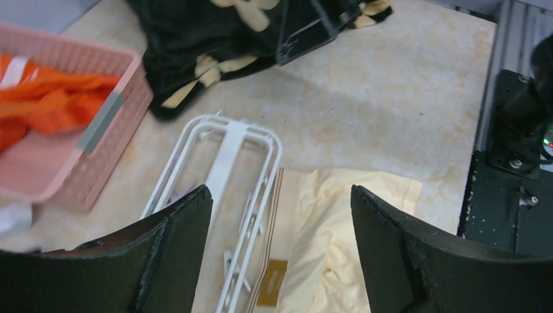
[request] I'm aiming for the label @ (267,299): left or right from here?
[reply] That's left.
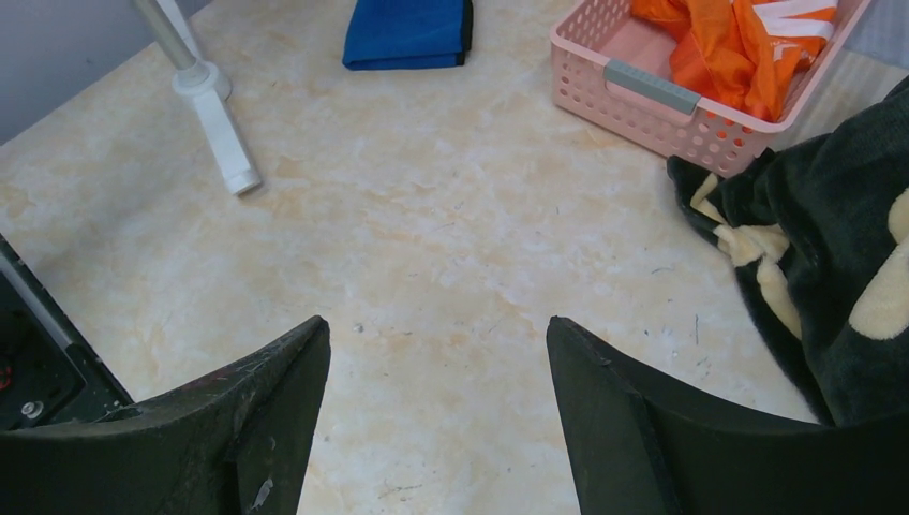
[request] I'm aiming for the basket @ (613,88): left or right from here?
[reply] That's right.
